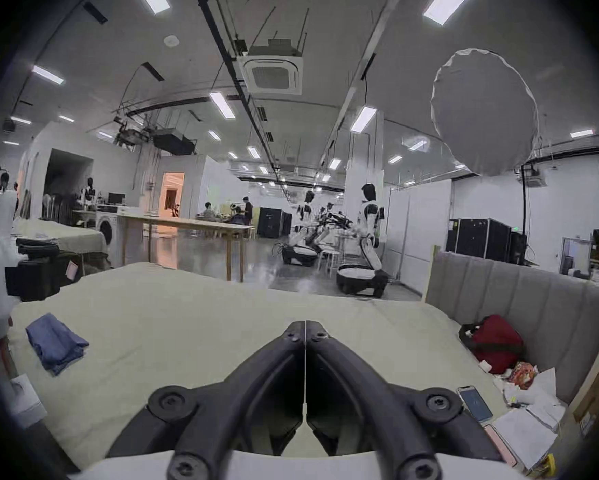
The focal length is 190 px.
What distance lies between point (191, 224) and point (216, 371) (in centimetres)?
176.8

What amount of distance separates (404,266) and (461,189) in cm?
603.8

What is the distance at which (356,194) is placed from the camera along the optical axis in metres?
5.75

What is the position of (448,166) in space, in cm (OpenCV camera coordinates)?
(628.5, -313.8, 624.2)

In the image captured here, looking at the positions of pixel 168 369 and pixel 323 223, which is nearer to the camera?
pixel 168 369

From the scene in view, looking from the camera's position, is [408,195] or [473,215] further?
[473,215]

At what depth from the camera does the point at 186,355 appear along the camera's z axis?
1.350ft

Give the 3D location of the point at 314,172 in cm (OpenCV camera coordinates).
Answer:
(61.8, -284.8, 790.8)

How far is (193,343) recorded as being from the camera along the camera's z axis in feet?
1.56

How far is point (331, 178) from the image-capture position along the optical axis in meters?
7.63

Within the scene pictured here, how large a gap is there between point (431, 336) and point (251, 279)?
2.45 meters

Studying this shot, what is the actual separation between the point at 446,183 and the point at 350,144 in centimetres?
443.9

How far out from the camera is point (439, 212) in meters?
2.31

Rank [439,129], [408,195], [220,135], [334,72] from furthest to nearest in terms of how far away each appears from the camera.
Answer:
[220,135] → [334,72] → [408,195] → [439,129]

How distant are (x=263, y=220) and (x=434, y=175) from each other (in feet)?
24.73

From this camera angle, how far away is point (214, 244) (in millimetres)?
5332

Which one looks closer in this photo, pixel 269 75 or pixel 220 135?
pixel 269 75

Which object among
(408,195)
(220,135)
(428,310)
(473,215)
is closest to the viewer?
(428,310)

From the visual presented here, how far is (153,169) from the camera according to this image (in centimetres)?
589.9

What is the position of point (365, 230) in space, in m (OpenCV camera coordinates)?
(0.846, -0.118, 2.405)

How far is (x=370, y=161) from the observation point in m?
5.62

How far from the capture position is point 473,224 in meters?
2.94

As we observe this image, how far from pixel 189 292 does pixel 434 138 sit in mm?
8239
